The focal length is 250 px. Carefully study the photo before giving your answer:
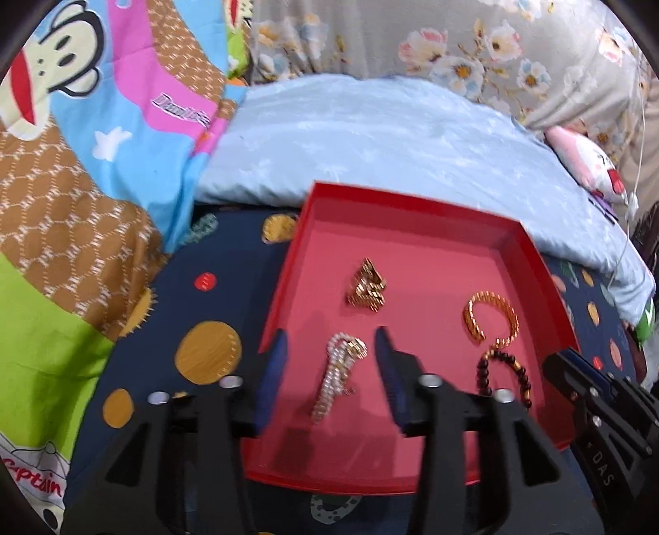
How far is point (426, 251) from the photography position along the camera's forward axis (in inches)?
9.94

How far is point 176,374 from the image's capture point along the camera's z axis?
151mm

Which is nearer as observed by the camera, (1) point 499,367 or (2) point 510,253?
(1) point 499,367

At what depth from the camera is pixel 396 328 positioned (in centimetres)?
19.3

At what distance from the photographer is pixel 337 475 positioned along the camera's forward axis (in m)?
0.116

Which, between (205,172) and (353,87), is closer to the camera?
(205,172)

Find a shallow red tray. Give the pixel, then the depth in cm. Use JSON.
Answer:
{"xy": [412, 234], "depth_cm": 26.7}

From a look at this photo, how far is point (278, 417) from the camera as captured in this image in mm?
140

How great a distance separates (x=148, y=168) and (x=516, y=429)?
1.184 ft

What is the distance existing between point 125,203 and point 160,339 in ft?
0.524

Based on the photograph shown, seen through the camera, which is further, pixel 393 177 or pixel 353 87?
pixel 353 87

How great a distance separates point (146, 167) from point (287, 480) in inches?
12.90

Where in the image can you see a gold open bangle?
(471, 317)

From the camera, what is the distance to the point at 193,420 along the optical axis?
61 millimetres

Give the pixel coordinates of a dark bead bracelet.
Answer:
(484, 366)

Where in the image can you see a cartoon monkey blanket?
(82,164)

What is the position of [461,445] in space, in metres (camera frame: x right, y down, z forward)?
(0.034, 0.045, 0.046)

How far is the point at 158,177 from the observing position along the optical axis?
0.226 metres

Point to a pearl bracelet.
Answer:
[337,378]

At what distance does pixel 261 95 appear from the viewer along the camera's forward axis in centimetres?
54.5

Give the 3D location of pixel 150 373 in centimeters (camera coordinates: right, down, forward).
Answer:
(-13.9, 8.2, 14.8)

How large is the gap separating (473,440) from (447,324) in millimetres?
101

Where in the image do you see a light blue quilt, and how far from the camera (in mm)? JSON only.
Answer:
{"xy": [391, 144], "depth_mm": 363}
